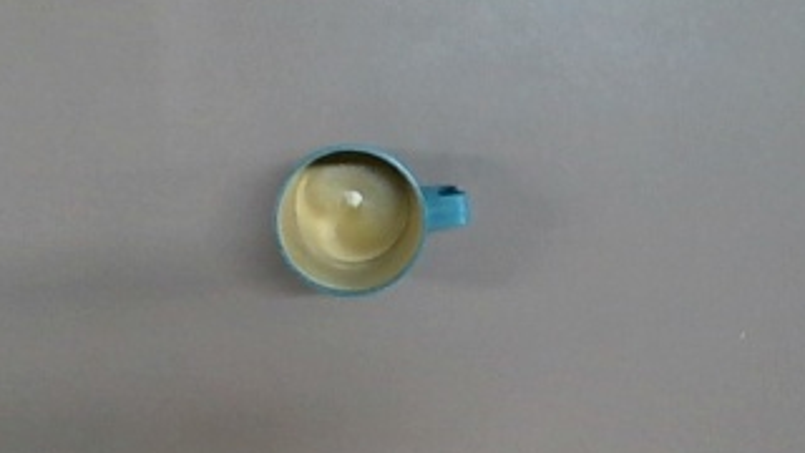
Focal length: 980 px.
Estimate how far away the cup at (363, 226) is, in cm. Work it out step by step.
Actual size ≈ 9.3 cm
Edge pixels: (283, 186), (418, 254)
Size in pixels = √((418 - 283)² + (254 - 186)²) = 151 px
Distance from the camera = focal length · actual size / size in pixels = 980 · 9.3 / 151 = 60.4 cm
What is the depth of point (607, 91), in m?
0.59
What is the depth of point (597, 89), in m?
0.59
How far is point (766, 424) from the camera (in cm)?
63.7
